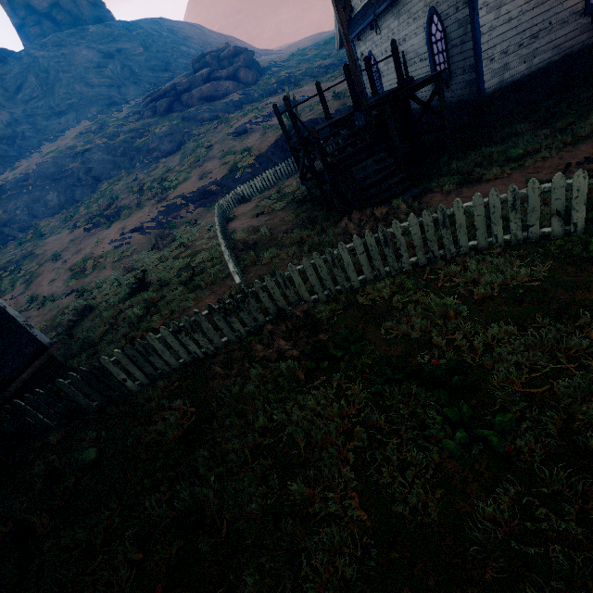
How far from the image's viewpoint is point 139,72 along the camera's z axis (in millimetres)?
52875

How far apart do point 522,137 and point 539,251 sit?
18.0 ft

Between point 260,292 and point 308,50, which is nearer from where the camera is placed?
point 260,292

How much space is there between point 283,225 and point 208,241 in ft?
15.9

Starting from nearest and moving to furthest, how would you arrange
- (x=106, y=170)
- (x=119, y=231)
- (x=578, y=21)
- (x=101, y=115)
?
(x=578, y=21) → (x=119, y=231) → (x=106, y=170) → (x=101, y=115)

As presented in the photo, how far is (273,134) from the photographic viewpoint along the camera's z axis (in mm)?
23047

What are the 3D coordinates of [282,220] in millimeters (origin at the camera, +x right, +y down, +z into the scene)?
(-574, -3053, 11844)

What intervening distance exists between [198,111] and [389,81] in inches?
1184

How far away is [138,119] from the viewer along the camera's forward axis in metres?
41.6

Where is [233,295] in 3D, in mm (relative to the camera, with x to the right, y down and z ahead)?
(-1194, -26, 5578)

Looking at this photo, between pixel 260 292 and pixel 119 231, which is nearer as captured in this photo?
pixel 260 292

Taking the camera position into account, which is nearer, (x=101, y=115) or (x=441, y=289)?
(x=441, y=289)

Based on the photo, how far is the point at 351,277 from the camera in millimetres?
5691

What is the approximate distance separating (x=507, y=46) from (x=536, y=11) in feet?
3.60

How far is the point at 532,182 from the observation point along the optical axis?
4.30 meters

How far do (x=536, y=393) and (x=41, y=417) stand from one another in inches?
329

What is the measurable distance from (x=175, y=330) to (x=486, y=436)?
200 inches

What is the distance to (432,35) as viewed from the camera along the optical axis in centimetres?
1088

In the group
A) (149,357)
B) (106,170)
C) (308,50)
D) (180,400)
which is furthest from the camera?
(308,50)

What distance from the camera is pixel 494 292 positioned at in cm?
422

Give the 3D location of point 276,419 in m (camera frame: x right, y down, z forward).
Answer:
(-0.27, 1.68, 4.05)

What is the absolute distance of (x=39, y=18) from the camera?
57.4m

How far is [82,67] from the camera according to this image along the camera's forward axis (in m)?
51.5
